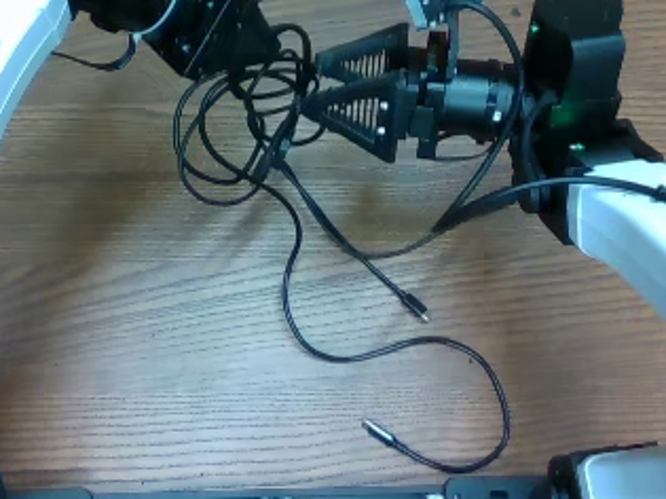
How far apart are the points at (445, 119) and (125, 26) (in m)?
0.261
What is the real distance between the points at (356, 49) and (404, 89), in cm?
10.4
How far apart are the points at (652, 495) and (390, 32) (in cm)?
37.1
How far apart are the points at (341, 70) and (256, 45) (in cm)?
12.4
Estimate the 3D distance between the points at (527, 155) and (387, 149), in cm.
9.7
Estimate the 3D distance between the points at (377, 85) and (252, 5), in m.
0.139
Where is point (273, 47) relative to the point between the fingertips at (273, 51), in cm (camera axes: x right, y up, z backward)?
0.0, 0.2, 0.8
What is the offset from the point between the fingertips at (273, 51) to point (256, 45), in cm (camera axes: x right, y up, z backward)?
-1.2, 0.4, 0.7
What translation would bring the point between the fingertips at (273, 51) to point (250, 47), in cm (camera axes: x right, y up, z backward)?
-1.7, 0.2, 1.0
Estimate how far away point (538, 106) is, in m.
0.698
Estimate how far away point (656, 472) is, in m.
0.570
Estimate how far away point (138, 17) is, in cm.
59.1
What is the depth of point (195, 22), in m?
0.605
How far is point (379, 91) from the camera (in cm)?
68.7
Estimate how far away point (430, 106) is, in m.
0.688
